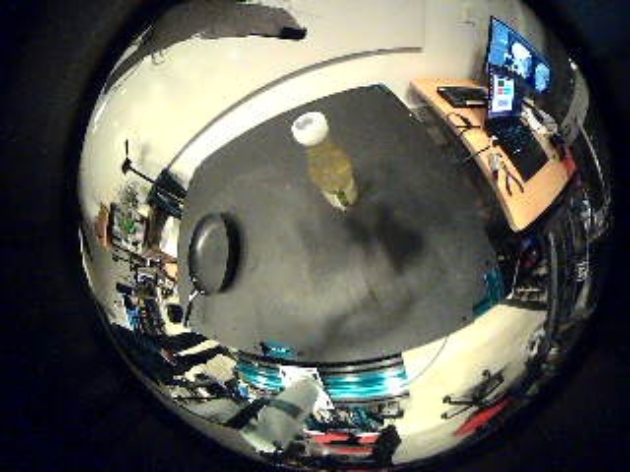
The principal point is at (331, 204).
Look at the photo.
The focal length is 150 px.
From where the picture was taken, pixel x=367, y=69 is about 52.1 cm away.
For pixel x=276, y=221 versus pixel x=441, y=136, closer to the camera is pixel x=276, y=221.
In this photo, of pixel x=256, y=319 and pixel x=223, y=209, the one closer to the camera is pixel x=256, y=319.
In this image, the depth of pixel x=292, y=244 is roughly 33.9 cm.
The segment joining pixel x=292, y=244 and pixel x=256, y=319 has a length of 22.3 cm.
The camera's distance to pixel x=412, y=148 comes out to 38.3 cm.
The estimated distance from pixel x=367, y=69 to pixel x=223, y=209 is 80.6 cm.
